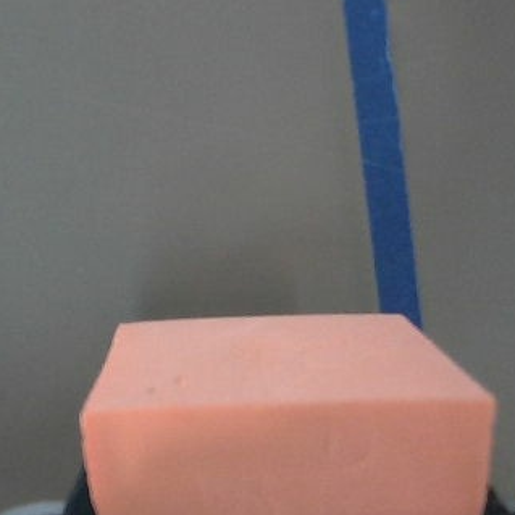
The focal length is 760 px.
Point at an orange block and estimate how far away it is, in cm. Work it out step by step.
Position in the image: (288, 468)
Edges: (91, 493), (485, 493)
Size in pixels = 485 - 91 = 394 px
True size ~ 6.2 cm
Depth = focal length * true size / size in pixels = 760 * 6.2 / 394 = 12.0 cm
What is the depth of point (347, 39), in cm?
18.2
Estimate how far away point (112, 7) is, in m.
0.182
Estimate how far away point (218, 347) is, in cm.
15.2
